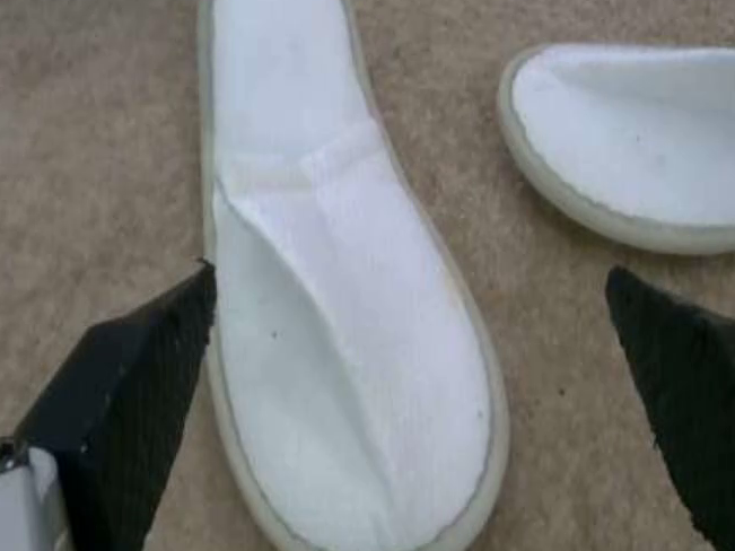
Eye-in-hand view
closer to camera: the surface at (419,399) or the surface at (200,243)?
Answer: surface at (419,399)
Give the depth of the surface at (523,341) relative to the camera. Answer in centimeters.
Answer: 23.6
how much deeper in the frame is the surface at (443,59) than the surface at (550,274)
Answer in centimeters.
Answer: 6.5
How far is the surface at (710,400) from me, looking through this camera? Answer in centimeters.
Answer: 9.3
